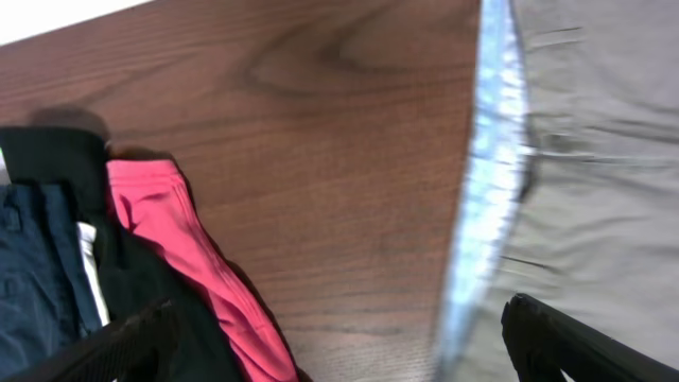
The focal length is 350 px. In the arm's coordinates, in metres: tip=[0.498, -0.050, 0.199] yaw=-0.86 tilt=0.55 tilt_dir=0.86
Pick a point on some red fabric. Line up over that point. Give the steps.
Red fabric: at (152, 201)
Going straight down, the gripper lands at: (362, 252)
Offset right in the image ≈ -0.185 m
Offset up in the image ≈ 0.044 m
Image right, in the arm's axes = (cos(yaw), sin(yaw)) = (cos(-0.86), sin(-0.86)) = (0.652, -0.758)
Image up, in the arm's axes = (-sin(yaw), cos(yaw)) = (0.758, 0.652)
Move = offset right × image right + offset up × image up = -0.185 × (0.652, -0.758) + 0.044 × (0.758, 0.652) = (-0.087, 0.169) m
Goal = tip + move = (0.498, -0.050) + (-0.087, 0.169) = (0.411, 0.119) m
Length of the move = √((-0.087)² + 0.169²) = 0.190 m
Lined up already (within 0.02 m)? 0.190 ≥ 0.02, so no
